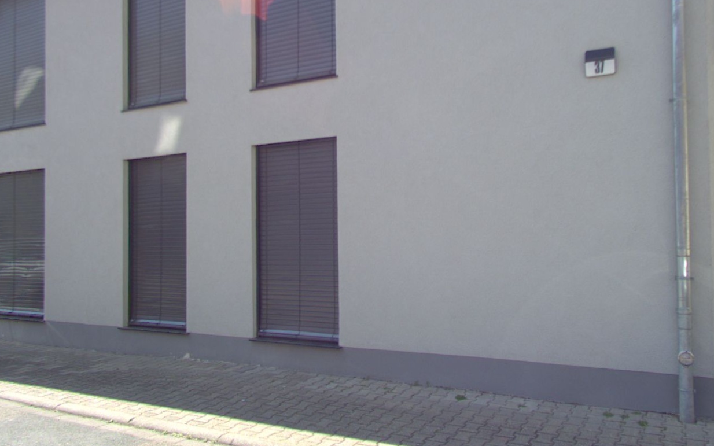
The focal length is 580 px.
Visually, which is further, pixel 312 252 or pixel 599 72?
pixel 312 252

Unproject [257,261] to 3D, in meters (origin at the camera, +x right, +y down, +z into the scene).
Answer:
(-1.18, 0.44, 6.86)

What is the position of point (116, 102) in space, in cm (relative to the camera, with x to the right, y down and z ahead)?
(-330, -161, 800)

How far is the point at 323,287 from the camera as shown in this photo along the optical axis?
6.30 meters

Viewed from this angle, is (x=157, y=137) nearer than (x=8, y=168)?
Yes

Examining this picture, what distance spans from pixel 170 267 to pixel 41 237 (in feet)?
9.08

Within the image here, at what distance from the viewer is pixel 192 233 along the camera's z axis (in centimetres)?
724

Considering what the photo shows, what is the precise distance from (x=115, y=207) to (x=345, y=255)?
3676 millimetres

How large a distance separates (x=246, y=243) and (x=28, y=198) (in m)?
4.49

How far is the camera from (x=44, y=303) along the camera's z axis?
343 inches

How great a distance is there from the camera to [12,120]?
9.29m

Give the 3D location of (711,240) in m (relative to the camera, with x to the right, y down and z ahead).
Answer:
(2.83, 0.13, 4.53)

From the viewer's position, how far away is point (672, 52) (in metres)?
4.66

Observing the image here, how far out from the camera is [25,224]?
918 cm

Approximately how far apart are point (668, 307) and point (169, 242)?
5896 millimetres

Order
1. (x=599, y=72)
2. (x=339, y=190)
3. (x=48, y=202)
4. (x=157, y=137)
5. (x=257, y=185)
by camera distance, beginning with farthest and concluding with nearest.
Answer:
(x=48, y=202), (x=157, y=137), (x=257, y=185), (x=339, y=190), (x=599, y=72)

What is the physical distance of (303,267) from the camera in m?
6.55

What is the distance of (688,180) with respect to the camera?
450 cm

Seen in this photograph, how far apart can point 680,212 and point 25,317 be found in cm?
918

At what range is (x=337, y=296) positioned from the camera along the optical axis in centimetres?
632

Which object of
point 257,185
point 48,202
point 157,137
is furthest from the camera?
point 48,202

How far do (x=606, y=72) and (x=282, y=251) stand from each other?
385 centimetres

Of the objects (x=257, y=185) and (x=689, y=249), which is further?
(x=257, y=185)
